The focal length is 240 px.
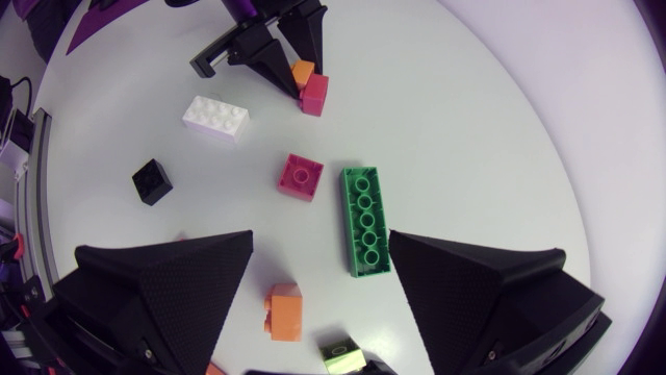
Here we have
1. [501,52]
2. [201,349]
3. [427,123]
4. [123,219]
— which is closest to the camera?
[201,349]

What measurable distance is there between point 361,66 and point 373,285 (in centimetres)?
25.8

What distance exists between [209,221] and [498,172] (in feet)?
1.179

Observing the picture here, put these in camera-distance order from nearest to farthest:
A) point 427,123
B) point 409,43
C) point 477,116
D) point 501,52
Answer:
point 427,123
point 477,116
point 409,43
point 501,52

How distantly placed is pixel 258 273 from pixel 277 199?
69 millimetres

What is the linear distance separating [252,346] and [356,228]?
14.5cm

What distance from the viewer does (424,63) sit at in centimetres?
31.1

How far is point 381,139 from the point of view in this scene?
0.820 feet

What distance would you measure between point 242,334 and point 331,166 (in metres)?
0.181

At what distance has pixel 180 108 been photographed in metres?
0.226

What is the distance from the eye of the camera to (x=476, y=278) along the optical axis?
4.8 centimetres

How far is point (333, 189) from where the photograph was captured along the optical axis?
0.732 ft

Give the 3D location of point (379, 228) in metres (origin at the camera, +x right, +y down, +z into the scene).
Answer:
(0.048, 0.046, 0.199)

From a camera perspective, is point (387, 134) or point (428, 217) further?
point (387, 134)

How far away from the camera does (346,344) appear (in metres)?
0.171

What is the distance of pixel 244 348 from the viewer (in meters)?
0.161

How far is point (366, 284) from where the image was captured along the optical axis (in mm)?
198

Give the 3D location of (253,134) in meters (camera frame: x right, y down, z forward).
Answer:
(-0.071, -0.041, 0.229)

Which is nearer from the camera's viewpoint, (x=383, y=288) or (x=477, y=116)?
(x=383, y=288)

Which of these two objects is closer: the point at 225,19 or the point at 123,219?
the point at 123,219

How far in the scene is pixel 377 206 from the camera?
0.204 meters

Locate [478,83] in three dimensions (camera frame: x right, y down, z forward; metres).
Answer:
(0.267, -0.158, 0.325)

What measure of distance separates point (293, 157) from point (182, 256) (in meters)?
0.154
